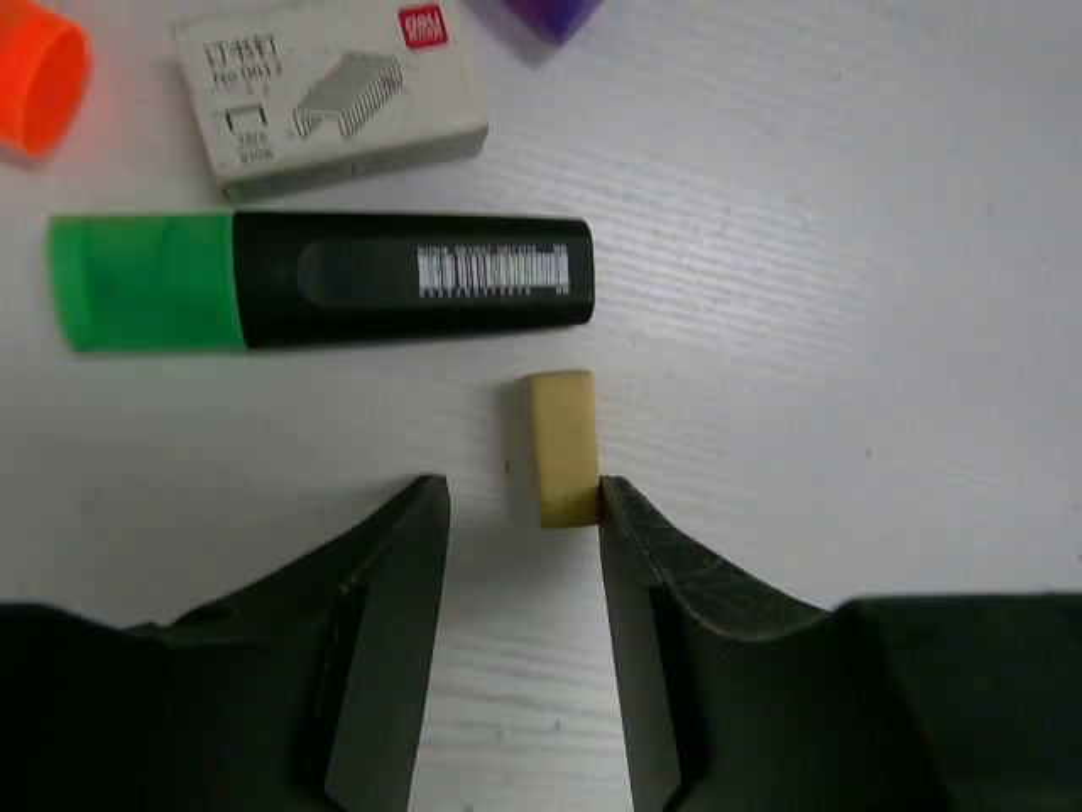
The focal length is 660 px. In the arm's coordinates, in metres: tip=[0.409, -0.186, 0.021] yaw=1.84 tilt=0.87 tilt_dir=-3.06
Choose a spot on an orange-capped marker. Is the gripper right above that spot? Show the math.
Orange-capped marker: pixel (43, 46)
Going straight down, the gripper lands at: (514, 483)
Error right in the image ≈ -0.087 m
Error up in the image ≈ 0.084 m
Image right, in the arm's axes = (cos(yaw), sin(yaw)) = (cos(1.84), sin(1.84)) = (-0.266, 0.964)
Image up, in the arm's axes = (-sin(yaw), cos(yaw)) = (-0.964, -0.266)
Move = error right × image right + error up × image up = -0.087 × (-0.266, 0.964) + 0.084 × (-0.964, -0.266) = (-0.058, -0.106) m
Goal = tip + move = (0.409, -0.186) + (-0.058, -0.106) = (0.351, -0.292) m
Distance to move = √((-0.058)² + (-0.106)²) = 0.121 m
Lined up (within 0.02 m)? 0.121 ≥ 0.02, so no
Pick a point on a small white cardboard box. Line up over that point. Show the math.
Small white cardboard box: pixel (313, 92)
Going straight down, the gripper lands at: (514, 483)
Error right in the image ≈ -0.042 m
Error up in the image ≈ 0.079 m
Image right, in the arm's axes = (cos(yaw), sin(yaw)) = (cos(1.84), sin(1.84)) = (-0.266, 0.964)
Image up, in the arm's axes = (-sin(yaw), cos(yaw)) = (-0.964, -0.266)
Move = error right × image right + error up × image up = -0.042 × (-0.266, 0.964) + 0.079 × (-0.964, -0.266) = (-0.065, -0.062) m
Goal = tip + move = (0.409, -0.186) + (-0.065, -0.062) = (0.344, -0.248) m
Distance to move = √((-0.065)² + (-0.062)²) = 0.090 m
Lined up before moving (within 0.02 m)? 0.090 ≥ 0.02, so no
